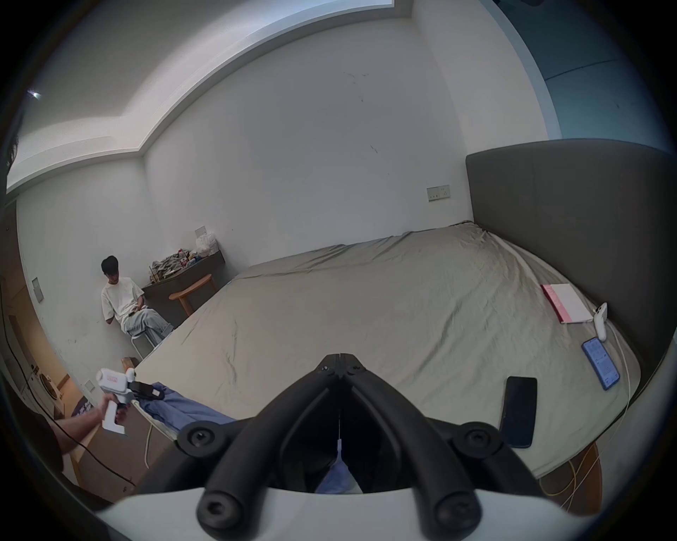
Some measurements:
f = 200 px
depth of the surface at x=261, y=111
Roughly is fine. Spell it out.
One hundred twenty centimetres
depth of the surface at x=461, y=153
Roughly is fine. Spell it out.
One hundred eleven centimetres
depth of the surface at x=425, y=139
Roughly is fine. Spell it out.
One hundred thirteen centimetres
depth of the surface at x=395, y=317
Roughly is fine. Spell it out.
Sixty-two centimetres
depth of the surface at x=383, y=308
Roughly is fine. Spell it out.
Sixty-eight centimetres
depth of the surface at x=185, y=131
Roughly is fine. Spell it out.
One hundred thirty-two centimetres
